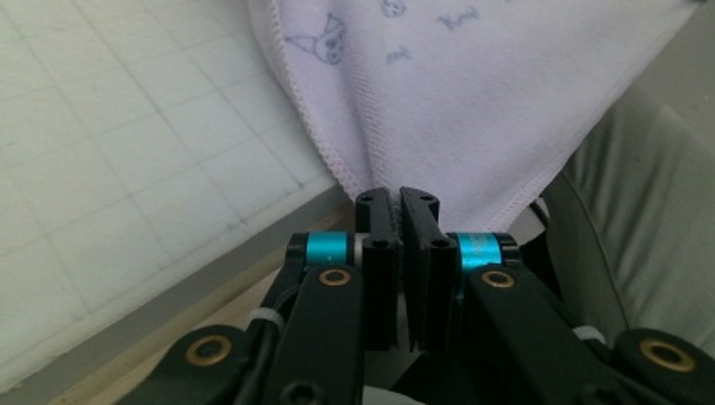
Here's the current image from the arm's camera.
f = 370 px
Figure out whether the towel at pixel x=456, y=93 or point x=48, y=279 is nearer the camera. point x=48, y=279
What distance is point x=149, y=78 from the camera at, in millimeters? 125
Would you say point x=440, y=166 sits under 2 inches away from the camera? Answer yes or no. No.
